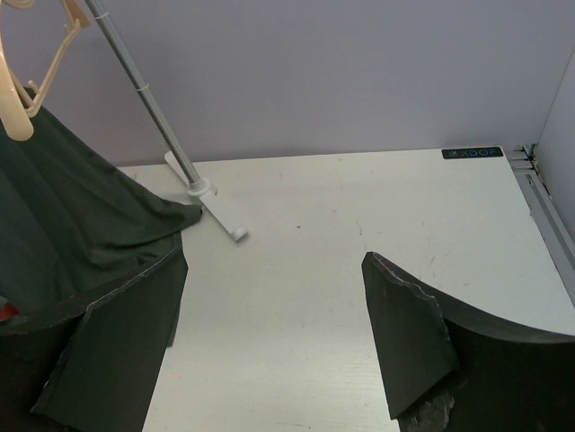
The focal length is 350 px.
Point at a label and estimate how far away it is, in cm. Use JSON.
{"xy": [478, 152], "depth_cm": 69.9}
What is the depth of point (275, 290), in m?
0.561
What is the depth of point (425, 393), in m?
0.086
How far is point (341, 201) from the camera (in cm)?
67.3
